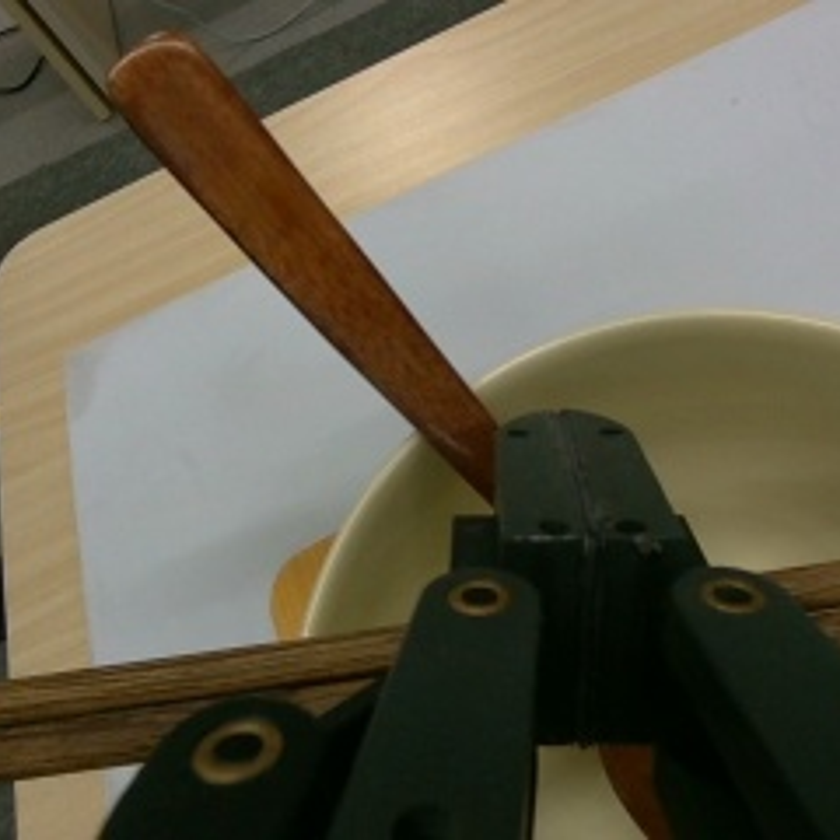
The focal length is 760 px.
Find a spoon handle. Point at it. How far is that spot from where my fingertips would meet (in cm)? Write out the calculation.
Where the fingertips would meet: pixel (559, 471), depth ≈ 11.4 cm
Spoon handle: pixel (194, 124), depth ≈ 11.7 cm
Forward = object depth − fingertip depth = 11.7 − 11.4 = 0.3 cm
Right of the fingertips ≈ -5.6 cm
Down from the fingertips ≈ -5.3 cm
Distance = √(forward² + right² + down²) = √(0.3² + (-5.6)² + (-5.3)²) = 7.7 cm
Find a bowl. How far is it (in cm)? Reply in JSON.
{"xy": [834, 449], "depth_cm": 13.3}
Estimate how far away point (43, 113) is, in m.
1.489
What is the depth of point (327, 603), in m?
0.119
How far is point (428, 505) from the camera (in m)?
0.130
